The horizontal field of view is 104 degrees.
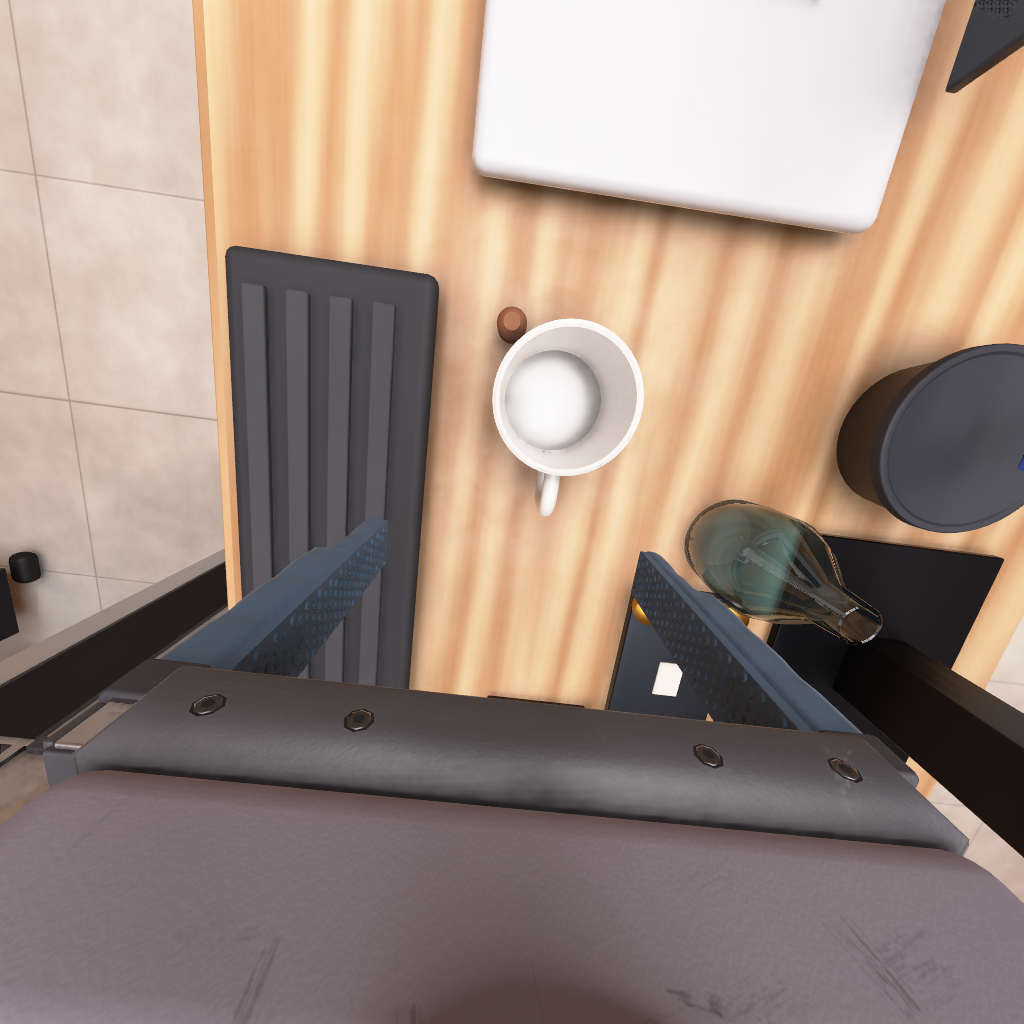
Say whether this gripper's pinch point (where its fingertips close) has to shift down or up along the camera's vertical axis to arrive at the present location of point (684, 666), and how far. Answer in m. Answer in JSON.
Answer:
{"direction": "down", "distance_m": 0.033}

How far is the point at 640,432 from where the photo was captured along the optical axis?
1.104 ft

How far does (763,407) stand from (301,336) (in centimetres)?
36.3

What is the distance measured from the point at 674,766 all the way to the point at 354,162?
15.40 inches

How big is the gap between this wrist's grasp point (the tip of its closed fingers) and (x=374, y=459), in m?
0.158

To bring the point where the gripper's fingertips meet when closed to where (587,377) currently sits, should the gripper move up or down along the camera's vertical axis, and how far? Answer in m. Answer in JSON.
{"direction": "up", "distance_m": 0.131}

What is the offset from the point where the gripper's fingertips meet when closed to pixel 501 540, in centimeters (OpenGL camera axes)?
(-1.0, -0.2, -15.4)

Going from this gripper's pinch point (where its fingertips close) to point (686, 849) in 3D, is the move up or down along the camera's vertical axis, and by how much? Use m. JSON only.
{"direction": "down", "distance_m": 0.020}

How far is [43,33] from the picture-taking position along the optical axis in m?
0.843

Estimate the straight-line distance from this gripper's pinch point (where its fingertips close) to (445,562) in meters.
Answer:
0.172

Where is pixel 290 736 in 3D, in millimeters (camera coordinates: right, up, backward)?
(-34, -34, -61)

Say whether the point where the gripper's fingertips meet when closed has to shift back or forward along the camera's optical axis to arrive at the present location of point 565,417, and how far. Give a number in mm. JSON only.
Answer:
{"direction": "forward", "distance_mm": 120}

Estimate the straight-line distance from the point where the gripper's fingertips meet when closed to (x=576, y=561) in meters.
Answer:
0.172

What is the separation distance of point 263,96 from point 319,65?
4.4cm

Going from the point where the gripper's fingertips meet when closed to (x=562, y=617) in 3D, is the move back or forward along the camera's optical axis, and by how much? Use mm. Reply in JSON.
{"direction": "forward", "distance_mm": 175}

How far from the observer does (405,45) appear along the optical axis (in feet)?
0.882

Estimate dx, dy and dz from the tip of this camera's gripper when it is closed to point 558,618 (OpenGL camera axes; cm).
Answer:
(4.4, -7.8, -17.5)

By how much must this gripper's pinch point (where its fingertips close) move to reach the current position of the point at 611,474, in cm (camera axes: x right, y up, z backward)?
(8.6, 5.6, -13.9)

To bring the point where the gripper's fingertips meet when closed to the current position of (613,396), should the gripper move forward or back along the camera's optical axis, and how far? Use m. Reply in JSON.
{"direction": "forward", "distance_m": 0.080}

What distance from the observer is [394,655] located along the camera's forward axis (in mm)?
357
